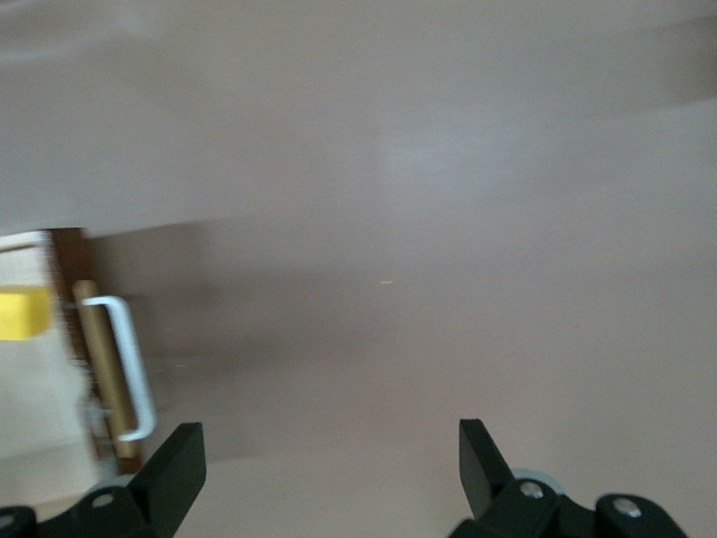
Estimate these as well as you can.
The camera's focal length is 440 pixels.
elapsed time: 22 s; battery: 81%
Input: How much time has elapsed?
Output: The elapsed time is 22 seconds.
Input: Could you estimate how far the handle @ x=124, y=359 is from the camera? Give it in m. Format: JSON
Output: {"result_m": 0.487}
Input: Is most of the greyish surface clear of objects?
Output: Yes, mostly clear.
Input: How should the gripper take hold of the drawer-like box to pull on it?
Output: Close the fingers around the pale bar on its front, then pull gently and straight outward.
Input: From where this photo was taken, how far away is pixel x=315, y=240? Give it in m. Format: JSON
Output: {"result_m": 0.594}
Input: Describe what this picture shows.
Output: Two black gripper fingers reach over a plain greyish surface, with a wooden drawer-like box on the left that has a pale handle on its front and a yellow block in it.
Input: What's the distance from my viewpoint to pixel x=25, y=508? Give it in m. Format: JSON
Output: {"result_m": 0.098}
